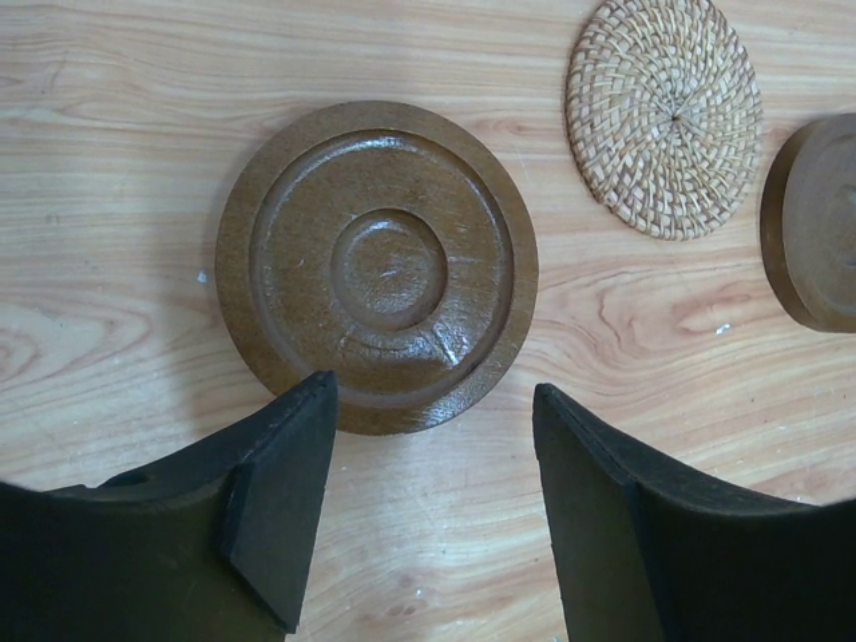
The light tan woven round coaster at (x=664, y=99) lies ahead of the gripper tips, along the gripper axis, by 131 mm.
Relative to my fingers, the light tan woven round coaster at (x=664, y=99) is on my right.
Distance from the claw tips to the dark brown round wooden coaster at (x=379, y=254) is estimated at 53 mm.
